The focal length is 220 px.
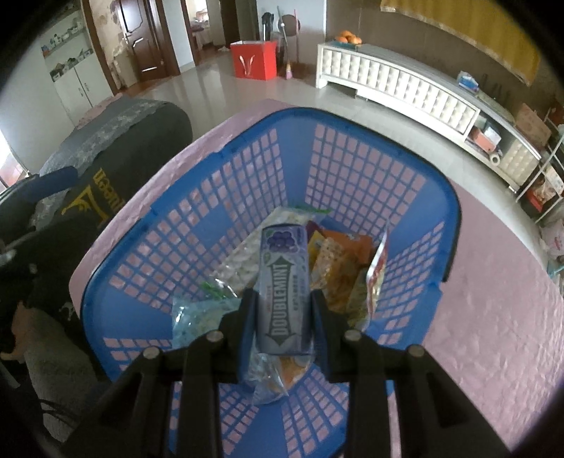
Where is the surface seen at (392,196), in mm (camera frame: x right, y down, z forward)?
(104, -41, 184)

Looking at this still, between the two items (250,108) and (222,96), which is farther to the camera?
(222,96)

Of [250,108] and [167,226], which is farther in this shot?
[250,108]

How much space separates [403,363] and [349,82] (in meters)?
1.67

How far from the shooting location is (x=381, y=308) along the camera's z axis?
0.492ft

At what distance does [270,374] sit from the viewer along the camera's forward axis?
0.12 metres

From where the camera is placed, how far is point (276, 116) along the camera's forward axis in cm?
17.5

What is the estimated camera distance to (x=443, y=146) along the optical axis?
1032mm

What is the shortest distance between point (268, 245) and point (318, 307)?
0.05m

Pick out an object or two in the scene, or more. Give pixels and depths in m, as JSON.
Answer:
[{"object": "snack packets", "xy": [338, 268], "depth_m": 0.197}, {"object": "Doublemint gum pack", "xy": [284, 287], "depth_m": 0.116}, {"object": "blue basket", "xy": [352, 127], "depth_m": 0.165}]

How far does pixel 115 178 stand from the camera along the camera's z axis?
0.44 metres

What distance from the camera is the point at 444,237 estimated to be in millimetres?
115

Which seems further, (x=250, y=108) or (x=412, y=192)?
(x=250, y=108)

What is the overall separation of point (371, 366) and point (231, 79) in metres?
2.20

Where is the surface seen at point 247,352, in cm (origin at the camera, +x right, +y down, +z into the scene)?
(-1.5, 4.9, 8.4)

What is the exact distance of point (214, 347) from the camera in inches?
2.80

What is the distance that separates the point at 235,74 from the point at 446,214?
7.345ft

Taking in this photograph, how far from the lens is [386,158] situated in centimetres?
16.2
